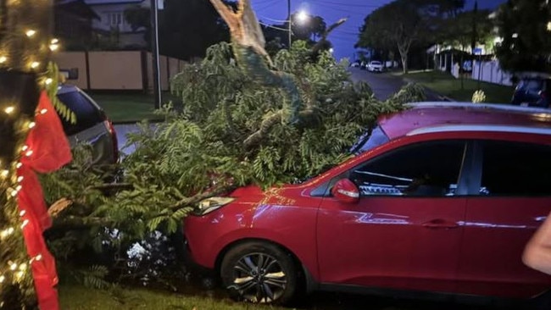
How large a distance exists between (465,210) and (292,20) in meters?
25.4

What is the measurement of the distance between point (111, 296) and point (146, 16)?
42.1m

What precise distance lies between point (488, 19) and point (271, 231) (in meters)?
33.5

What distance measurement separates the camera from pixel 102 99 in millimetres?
31516

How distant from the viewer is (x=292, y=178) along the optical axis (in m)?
4.61

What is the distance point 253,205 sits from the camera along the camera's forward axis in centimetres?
438

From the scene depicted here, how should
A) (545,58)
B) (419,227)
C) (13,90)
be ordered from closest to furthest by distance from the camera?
(13,90)
(419,227)
(545,58)

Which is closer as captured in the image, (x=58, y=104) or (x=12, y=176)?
(x=12, y=176)

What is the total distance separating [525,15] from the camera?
20.6 m

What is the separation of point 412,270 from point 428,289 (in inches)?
6.9

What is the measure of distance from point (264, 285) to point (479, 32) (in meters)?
39.5

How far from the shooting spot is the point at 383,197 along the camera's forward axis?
4.16m

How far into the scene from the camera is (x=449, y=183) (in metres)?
4.11

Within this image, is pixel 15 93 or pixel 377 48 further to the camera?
pixel 377 48

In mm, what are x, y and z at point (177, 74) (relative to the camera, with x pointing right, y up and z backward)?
(-973, 805, -5809)

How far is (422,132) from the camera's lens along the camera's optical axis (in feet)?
13.9

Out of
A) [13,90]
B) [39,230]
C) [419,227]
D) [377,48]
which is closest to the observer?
[13,90]

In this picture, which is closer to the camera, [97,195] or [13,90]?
[13,90]

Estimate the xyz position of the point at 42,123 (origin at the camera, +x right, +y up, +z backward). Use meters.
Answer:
(-1.21, 0.16, -3.03)

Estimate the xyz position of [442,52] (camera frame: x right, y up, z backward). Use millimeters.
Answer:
(15647, 9547, -54625)

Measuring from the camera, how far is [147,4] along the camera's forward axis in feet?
150

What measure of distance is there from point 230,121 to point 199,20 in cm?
3653

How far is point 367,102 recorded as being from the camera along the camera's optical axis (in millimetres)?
5332
